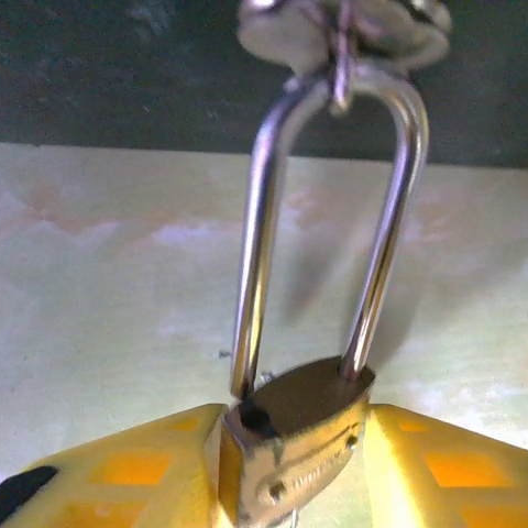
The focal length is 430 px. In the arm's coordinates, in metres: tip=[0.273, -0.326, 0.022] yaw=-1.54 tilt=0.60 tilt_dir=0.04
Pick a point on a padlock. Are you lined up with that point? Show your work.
Padlock: pixel (297, 429)
Going straight down, the gripper lands at: (296, 398)
Gap right in the image ≈ 0.000 m
Gap up in the image ≈ 0.000 m
Image right, in the arm's axes = (cos(yaw), sin(yaw)) = (cos(-1.54), sin(-1.54)) = (0.031, -1.000)
Image up, in the arm's axes = (-sin(yaw), cos(yaw)) = (1.000, 0.031)
Move = gap right × image right + gap up × image up = 0.000 × (0.031, -1.000) + 0.000 × (1.000, 0.031) = (0.000, 0.000) m
New position = tip + move = (0.273, -0.326) + (0.000, 0.000) = (0.273, -0.326) m
Length of the move = √(0.000² + 0.000²) = 0.000 m
Lined up (within 0.02 m)? 0.000 < 0.02, so yes
